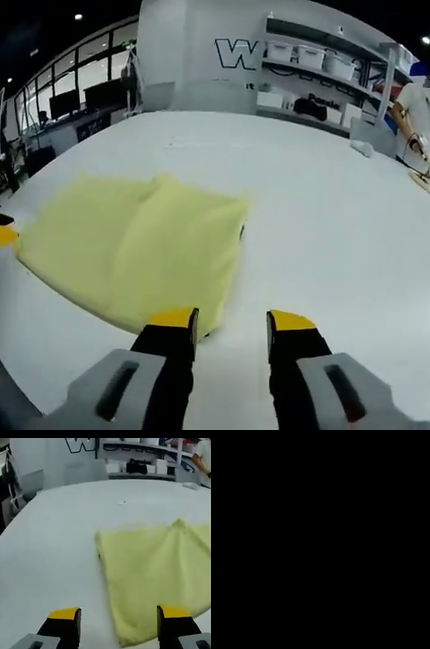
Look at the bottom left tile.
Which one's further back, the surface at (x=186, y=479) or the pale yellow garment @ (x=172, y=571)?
The surface at (x=186, y=479).
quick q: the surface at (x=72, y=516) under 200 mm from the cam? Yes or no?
No.
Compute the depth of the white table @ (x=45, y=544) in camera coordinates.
Approx. 284 mm.
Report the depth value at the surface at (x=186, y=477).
Approx. 1085 mm.
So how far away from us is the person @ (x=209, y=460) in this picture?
Approx. 910 mm.
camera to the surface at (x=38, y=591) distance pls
Approx. 179 mm.
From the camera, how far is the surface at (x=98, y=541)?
Approx. 266 mm.
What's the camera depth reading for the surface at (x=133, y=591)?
Approx. 168 mm.
